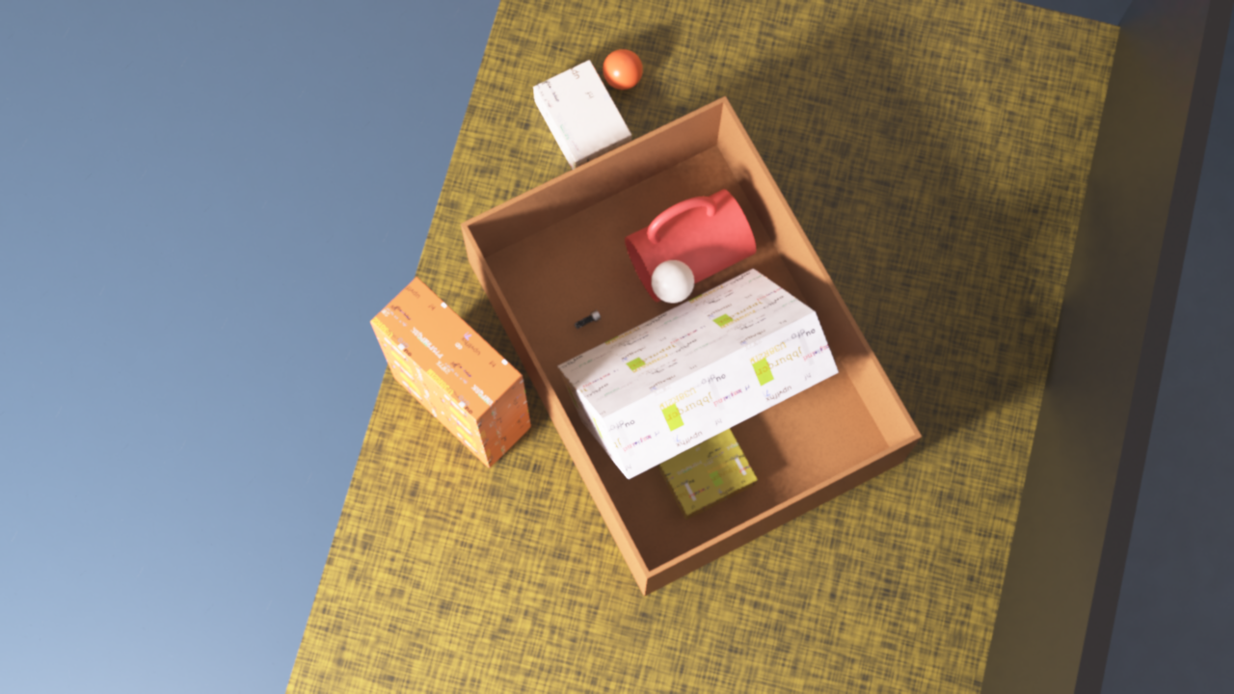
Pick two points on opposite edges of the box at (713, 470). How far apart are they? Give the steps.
Physical size ≈ 8.3 cm
Edges: (671, 492), (743, 455)
Size in pixels = √((743 - 671)² + (492 - 455)²) = 81 px
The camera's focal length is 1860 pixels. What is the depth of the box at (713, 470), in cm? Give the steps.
Distance = focal length × physical size / size in pixels = 1860 × 8.3 / 81 = 190.6 cm
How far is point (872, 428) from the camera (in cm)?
192.2
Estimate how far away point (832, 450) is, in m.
1.916
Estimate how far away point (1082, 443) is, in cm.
166.1
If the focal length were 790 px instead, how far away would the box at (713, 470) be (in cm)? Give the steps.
Distance = focal length × physical size / size in pixels = 790 × 8.3 / 81 = 81.0 cm
